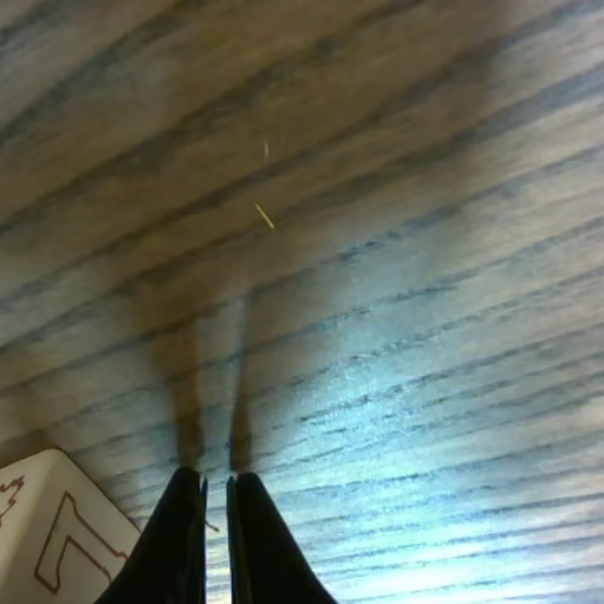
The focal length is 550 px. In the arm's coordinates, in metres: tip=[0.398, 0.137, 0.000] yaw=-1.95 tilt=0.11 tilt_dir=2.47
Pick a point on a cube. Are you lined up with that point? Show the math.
Cube: at (26, 542)
Spot straight below the gripper: (231, 474)
Offset right in the picture ~ -0.031 m
Offset up in the picture ~ 0.004 m
Picture right, in the arm's axes = (cos(yaw), sin(yaw)) = (cos(-1.95), sin(-1.95)) = (-0.370, -0.929)
Picture up, in the arm's axes = (-sin(yaw), cos(yaw)) = (0.929, -0.370)
Move = offset right * picture right + offset up * picture up = -0.031 * (-0.370, -0.929) + 0.004 * (0.929, -0.370) = (0.015, 0.027) m
New position = tip + move = (0.398, 0.137) + (0.015, 0.027) = (0.413, 0.164) m
Distance to move = sqrt(0.015**2 + 0.027**2) = 0.031 m
Lined up (within 0.02 m)? 0.031 >= 0.02, so no
